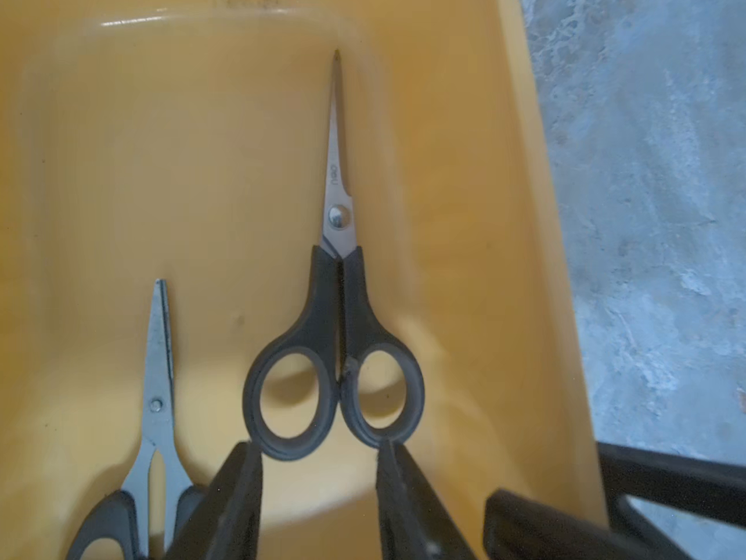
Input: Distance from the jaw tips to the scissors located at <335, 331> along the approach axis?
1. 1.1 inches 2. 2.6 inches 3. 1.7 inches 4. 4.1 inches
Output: 3
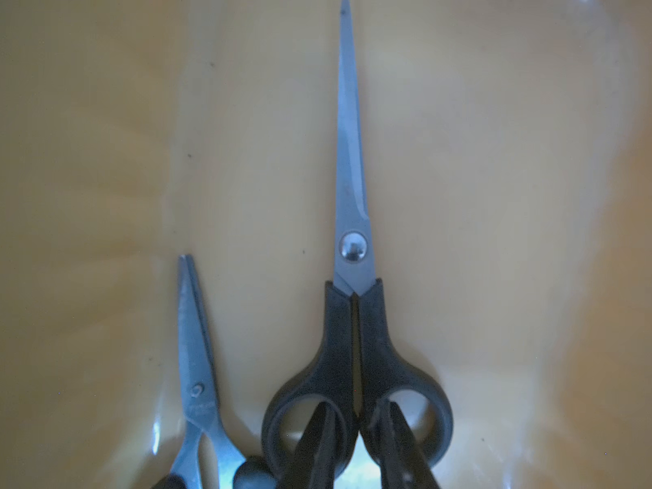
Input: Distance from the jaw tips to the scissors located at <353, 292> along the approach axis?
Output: 0.6 inches
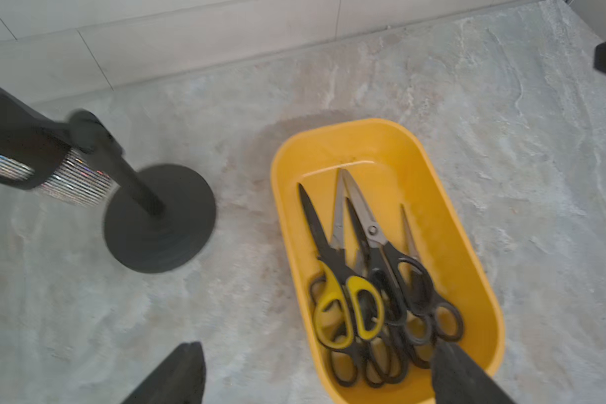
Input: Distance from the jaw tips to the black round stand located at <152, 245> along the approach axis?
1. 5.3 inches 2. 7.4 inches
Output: 2
